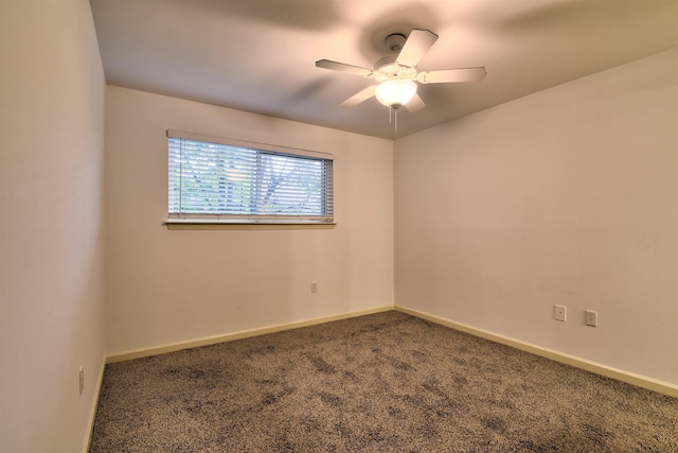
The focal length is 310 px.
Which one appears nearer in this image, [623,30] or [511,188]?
[623,30]

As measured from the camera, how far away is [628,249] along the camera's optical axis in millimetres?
2215

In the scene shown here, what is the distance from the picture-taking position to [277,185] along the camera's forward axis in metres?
3.33

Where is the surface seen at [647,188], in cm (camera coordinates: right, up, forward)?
(211, 26, 213)

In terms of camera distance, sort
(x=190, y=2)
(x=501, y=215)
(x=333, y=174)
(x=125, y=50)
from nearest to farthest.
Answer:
(x=190, y=2)
(x=125, y=50)
(x=501, y=215)
(x=333, y=174)

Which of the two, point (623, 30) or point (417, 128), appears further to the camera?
point (417, 128)

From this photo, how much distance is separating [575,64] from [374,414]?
8.93 ft

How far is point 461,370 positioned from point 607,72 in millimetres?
2472

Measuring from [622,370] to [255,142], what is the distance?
356 cm

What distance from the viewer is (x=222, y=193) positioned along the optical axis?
3002 millimetres

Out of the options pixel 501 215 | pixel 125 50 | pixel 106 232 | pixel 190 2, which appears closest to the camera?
pixel 190 2

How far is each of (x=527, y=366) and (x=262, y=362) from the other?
210 cm

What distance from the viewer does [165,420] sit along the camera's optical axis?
176cm

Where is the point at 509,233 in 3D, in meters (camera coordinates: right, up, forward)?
(1.59, -0.07, 2.91)

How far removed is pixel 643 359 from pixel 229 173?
141 inches

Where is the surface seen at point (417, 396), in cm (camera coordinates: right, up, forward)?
(51, -110, 202)

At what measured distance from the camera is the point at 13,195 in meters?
0.71

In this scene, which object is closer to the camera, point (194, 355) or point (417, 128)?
point (194, 355)

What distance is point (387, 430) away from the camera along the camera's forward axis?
168cm

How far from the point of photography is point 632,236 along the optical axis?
220 centimetres

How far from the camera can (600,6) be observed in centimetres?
163

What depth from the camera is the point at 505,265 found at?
294 centimetres

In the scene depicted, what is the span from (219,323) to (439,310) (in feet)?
7.74
